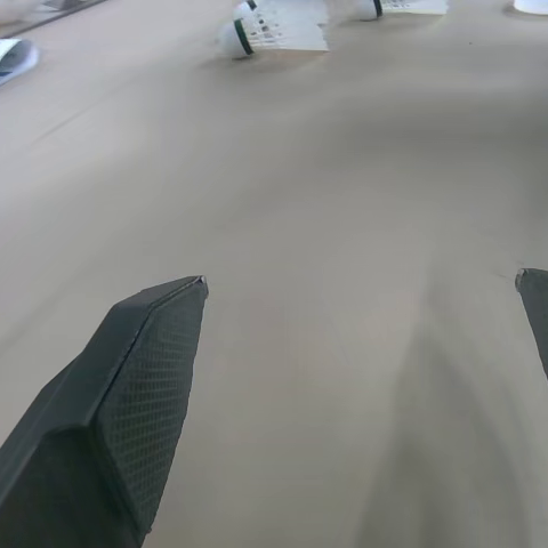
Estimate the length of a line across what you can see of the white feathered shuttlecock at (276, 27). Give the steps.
Physical size ≈ 7.3 cm
Endpoints: (220, 32), (316, 24)
Size in pixels = √((316 − 220)² + (32 − 24)²) = 96 px
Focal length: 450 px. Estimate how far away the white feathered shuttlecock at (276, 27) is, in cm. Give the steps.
Depth = focal length × physical size / size in pixels = 450 × 7.3 / 96 = 34.2 cm
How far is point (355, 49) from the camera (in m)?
0.357
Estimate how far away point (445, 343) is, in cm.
12.9
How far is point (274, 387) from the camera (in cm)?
11.8
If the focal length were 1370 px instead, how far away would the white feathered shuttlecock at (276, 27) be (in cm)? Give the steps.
Depth = focal length × physical size / size in pixels = 1370 × 7.3 / 96 = 104.2 cm
